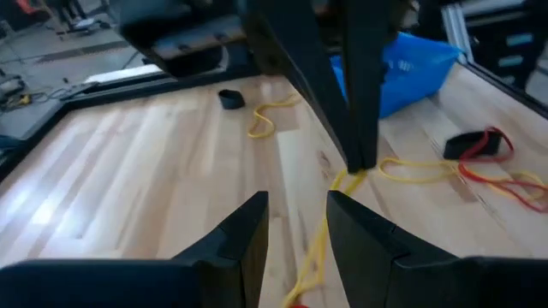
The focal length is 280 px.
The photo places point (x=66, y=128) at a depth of 502 mm.
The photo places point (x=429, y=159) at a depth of 303 mm.
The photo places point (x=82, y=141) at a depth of 454 mm.
